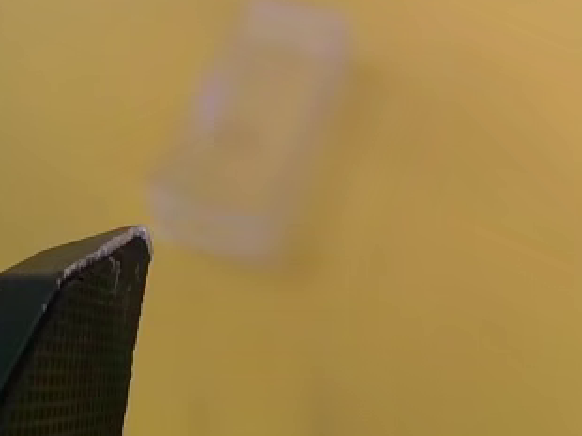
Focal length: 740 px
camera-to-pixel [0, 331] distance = 6.9 centimeters
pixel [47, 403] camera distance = 7.0 centimeters
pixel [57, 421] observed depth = 7.2 centimeters
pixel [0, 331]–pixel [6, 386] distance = 0.7 centimeters
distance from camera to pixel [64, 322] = 7.5 centimeters
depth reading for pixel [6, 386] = 6.4 centimeters
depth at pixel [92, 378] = 8.2 centimeters
